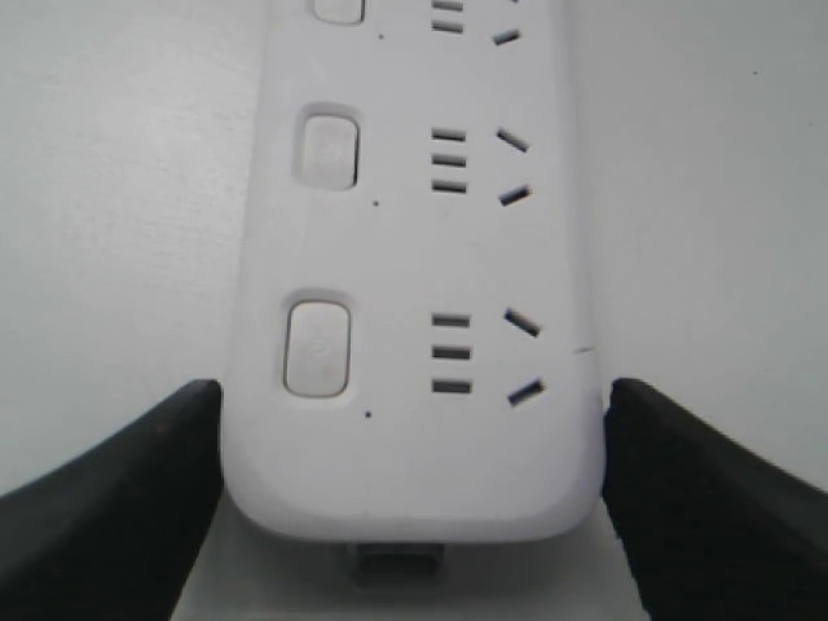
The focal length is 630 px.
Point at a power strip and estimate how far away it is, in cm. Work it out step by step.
Pixel: (412, 382)
Edges: (241, 271), (584, 271)
Size in pixels = 584 − 241 = 343 px
Real size ≈ 6.8 cm
Depth = focal length × real size ÷ size in pixels = 630 × 6.8 ÷ 343 = 12.5 cm
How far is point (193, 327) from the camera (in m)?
0.14
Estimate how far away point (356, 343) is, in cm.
11.7
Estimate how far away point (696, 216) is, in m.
0.17
